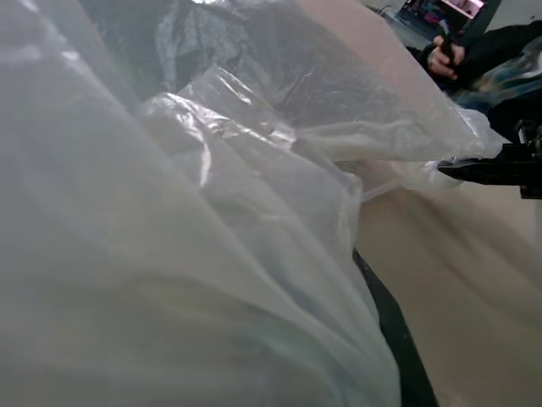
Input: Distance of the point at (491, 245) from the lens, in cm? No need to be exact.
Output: 27cm.
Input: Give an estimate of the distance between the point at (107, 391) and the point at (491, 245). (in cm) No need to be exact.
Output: 28cm.
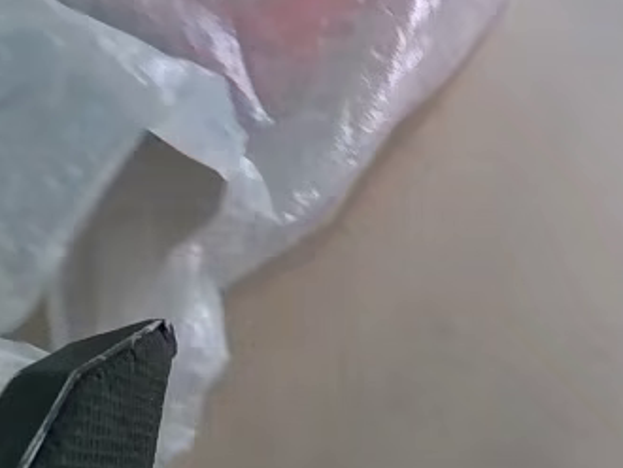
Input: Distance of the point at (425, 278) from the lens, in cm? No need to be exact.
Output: 17cm.
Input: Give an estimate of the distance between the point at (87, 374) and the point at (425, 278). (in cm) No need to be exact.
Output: 11cm.
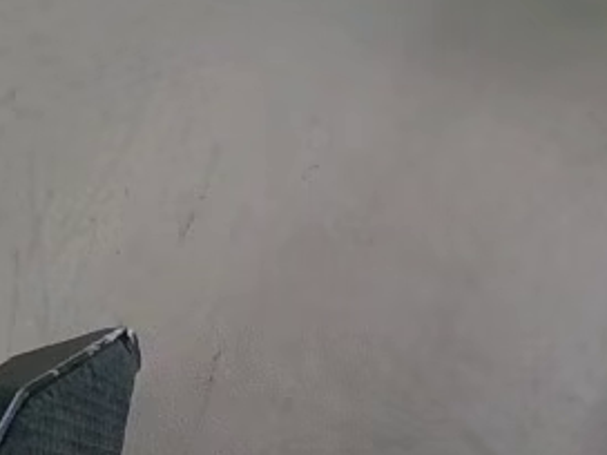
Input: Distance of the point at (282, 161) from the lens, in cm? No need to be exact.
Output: 14cm.
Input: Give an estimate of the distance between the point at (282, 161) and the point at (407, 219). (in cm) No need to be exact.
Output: 2cm.
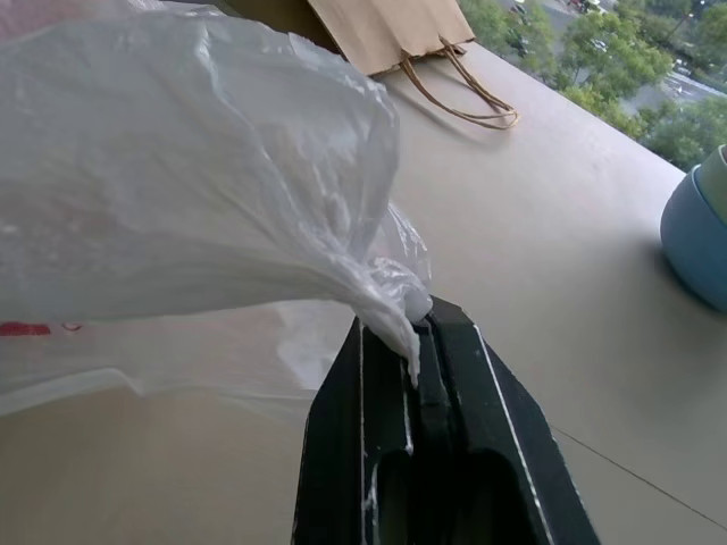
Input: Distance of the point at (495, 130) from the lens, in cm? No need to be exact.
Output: 35cm.
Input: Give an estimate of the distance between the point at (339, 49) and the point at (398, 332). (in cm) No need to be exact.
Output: 27cm.
